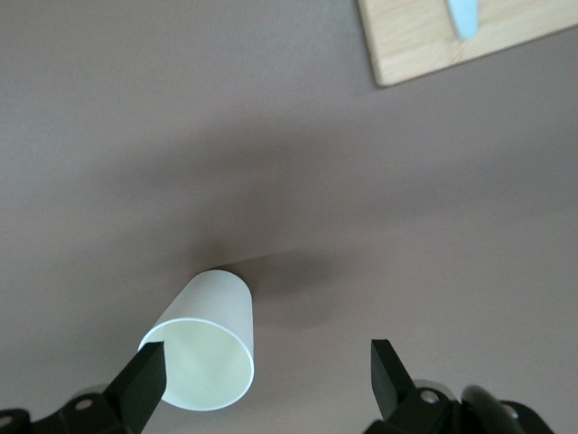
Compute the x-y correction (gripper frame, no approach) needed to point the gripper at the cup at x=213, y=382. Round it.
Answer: 4 cm to the left / 6 cm down
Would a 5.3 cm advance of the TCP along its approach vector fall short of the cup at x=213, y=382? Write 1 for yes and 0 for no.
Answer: 1
